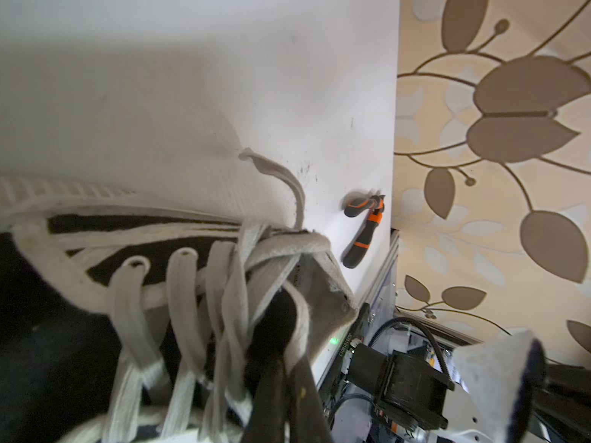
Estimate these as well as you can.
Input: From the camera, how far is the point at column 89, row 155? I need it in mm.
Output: roughly 104 mm
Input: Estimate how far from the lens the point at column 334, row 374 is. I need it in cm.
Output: roughly 41.9 cm
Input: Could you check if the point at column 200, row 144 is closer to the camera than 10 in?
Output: yes
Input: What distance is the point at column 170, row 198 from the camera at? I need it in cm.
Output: roughly 13.8 cm
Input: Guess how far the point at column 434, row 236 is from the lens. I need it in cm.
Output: roughly 59.8 cm
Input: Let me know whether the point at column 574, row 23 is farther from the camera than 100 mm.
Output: yes
